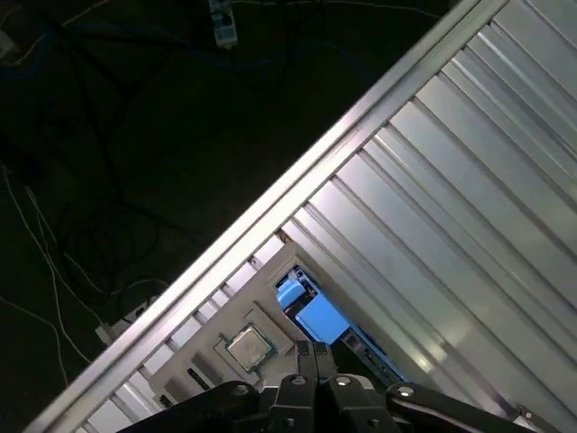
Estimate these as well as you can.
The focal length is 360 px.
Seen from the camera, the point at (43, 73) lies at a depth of 1201mm.
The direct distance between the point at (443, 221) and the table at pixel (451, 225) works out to 9mm.
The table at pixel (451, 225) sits 369mm from the camera.
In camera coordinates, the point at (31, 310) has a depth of 1200mm.
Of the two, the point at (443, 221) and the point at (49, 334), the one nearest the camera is the point at (443, 221).
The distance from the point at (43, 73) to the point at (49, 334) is 886mm.
